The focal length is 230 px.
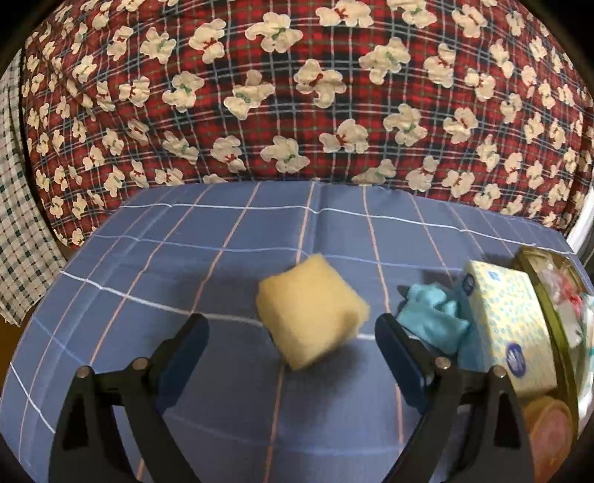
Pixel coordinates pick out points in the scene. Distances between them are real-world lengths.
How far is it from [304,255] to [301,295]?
9.5cm

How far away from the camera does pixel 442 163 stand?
0.31 m

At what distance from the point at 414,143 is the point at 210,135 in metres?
0.33

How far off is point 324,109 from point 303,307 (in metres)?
0.28

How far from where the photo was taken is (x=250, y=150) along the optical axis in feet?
1.10

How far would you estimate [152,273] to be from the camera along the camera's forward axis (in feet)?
0.73

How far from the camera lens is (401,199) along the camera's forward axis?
1.101 ft

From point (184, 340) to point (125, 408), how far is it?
4.2cm

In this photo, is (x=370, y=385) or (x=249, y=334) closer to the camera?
(x=370, y=385)

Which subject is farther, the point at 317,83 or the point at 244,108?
the point at 244,108

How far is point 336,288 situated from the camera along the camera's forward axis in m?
0.16

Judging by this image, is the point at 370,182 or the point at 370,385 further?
the point at 370,182

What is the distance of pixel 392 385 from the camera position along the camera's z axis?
0.14m

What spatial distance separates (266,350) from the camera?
16.2 centimetres

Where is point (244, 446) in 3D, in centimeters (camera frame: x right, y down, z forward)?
(-3.0, 12.5, 10.6)

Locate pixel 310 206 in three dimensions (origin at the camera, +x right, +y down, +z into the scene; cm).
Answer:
(2.9, -6.7, 31.6)

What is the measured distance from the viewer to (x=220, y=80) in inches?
9.71

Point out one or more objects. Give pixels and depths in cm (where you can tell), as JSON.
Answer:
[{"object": "blue checked cloth", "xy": [186, 260], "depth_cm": 23.8}, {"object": "yellow sponge block", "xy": [312, 316], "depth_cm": 14.2}, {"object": "crumpled turquoise cloth", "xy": [431, 316], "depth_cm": 16.0}, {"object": "red plaid blanket", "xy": [297, 93], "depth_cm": 26.1}, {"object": "yellow tissue pack", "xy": [501, 323]}]
